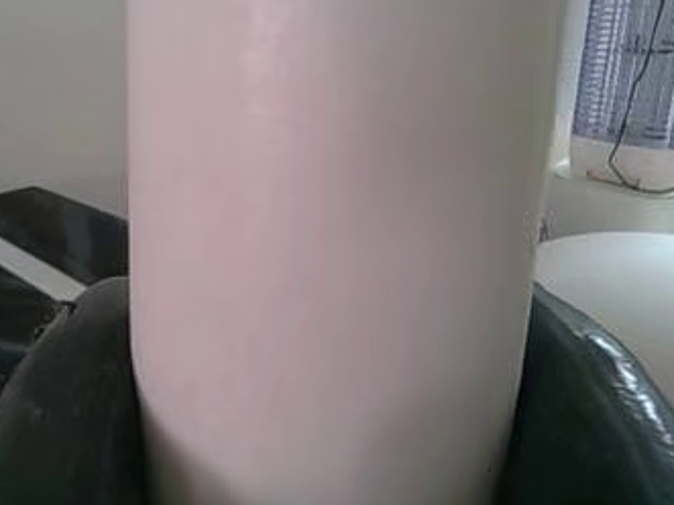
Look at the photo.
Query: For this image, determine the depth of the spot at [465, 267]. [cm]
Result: 6.2 cm
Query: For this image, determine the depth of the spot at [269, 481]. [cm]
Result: 6.3 cm
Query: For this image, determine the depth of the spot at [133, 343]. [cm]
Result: 6.9 cm
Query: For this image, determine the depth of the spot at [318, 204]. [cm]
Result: 5.8 cm
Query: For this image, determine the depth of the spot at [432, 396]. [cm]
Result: 6.4 cm
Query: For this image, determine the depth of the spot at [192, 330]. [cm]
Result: 6.3 cm
